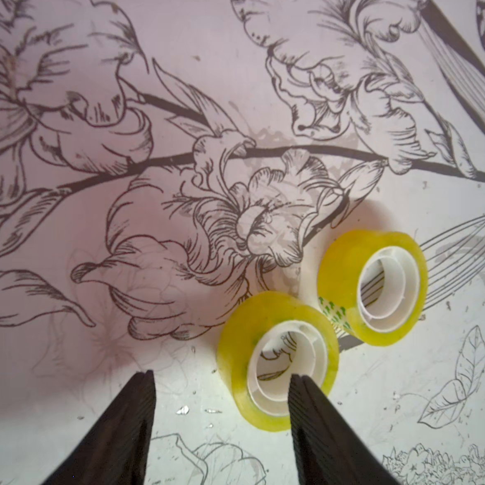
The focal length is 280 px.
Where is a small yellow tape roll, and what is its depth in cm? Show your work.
Location: (276, 327)
Endpoints: (232, 396), (322, 314)
Size in the image = sqrt((322 - 232)^2 + (396 - 314)^2) = 122 px
Real size ≈ 4.6 cm
Distance = focal length * real size / size in the image = 280 * 4.6 / 122 = 10.6 cm
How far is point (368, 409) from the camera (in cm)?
14.5
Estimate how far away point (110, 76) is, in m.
0.10
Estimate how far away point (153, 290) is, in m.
0.11
